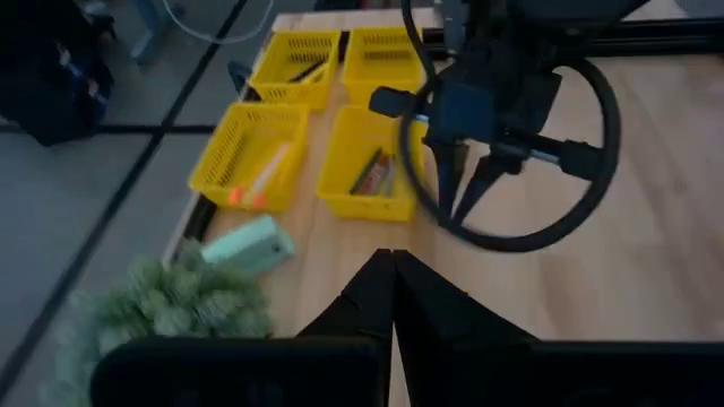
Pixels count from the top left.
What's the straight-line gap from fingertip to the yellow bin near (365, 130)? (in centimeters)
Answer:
Close to 40.4 cm.
